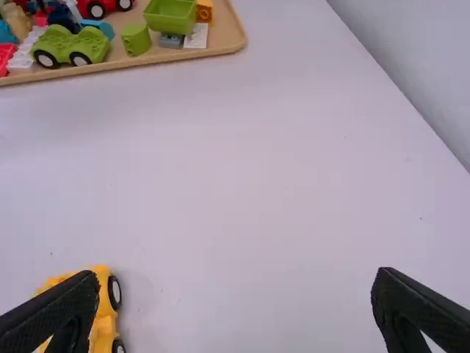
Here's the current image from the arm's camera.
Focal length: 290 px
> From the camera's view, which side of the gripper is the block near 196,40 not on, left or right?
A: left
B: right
B
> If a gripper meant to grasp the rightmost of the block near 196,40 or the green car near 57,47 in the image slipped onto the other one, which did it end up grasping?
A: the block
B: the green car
B
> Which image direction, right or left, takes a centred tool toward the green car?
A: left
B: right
A
